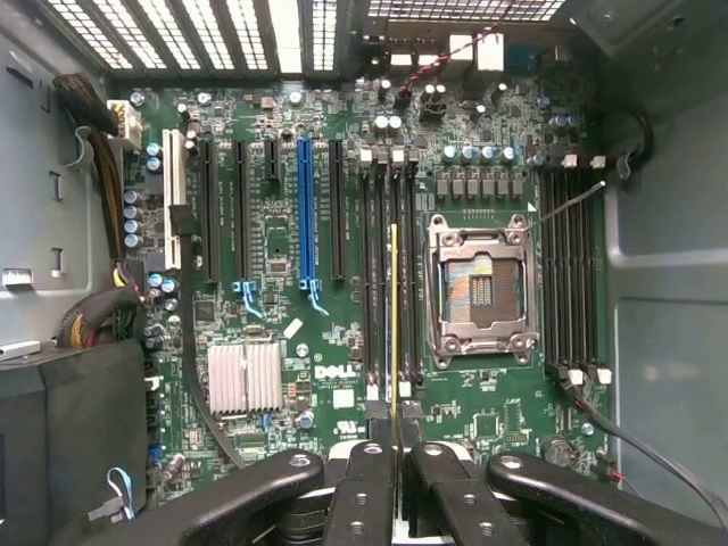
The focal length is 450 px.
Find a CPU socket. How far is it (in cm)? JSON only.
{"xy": [479, 270], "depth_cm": 30.1}
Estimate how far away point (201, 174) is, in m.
0.281
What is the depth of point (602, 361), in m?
0.313
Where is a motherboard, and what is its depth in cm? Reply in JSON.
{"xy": [378, 262], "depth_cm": 29.5}
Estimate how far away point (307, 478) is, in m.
0.095
